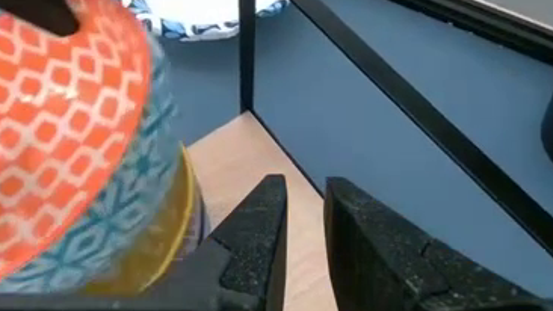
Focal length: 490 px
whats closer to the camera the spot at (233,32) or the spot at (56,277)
spot at (56,277)
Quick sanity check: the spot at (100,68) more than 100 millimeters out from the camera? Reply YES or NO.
YES.
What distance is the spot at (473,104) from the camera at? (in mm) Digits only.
397
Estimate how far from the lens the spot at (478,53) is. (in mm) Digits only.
421
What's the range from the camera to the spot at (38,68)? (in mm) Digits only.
206
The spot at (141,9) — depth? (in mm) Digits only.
390
